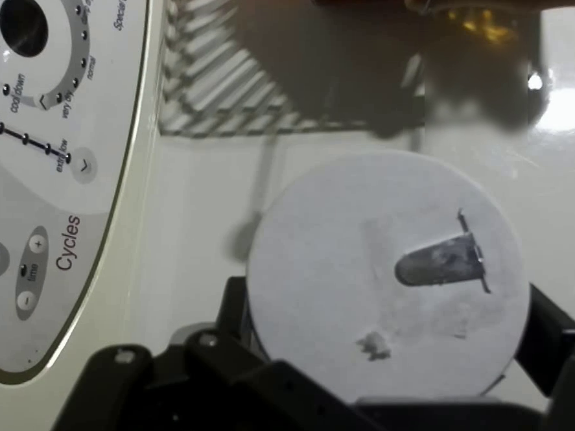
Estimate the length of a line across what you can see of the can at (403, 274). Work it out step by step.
True size ≈ 8.4 cm
Opposite edges: (246, 282), (523, 269)
Apparent size = √((523 - 246)² + (282 - 269)²) = 277 px
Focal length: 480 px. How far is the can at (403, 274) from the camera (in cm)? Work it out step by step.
Depth = focal length · true size / apparent size = 480 · 8.4 / 277 = 14.6 cm
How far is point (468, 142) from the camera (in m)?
0.330
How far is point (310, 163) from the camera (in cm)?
33.5
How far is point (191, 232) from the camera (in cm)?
32.6
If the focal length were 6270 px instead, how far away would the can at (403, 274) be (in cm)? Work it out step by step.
Depth = focal length · true size / apparent size = 6270 · 8.4 / 277 = 190.1 cm
